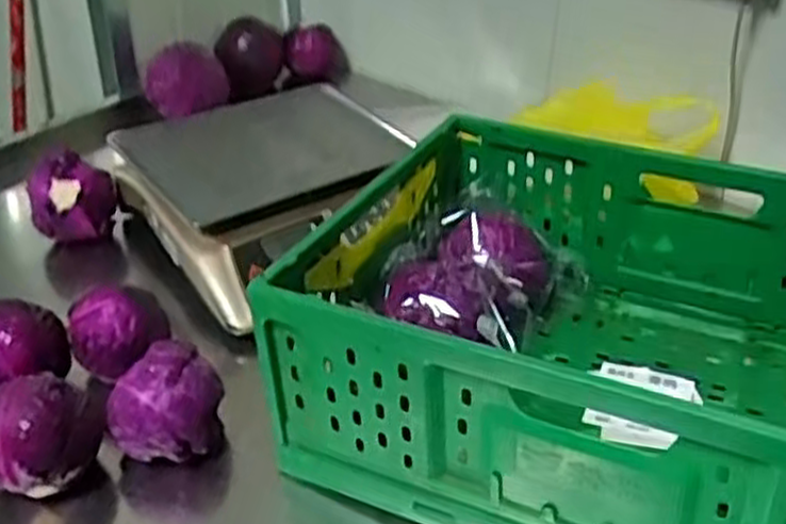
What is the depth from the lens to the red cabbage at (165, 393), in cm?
79.6
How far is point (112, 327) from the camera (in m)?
0.832
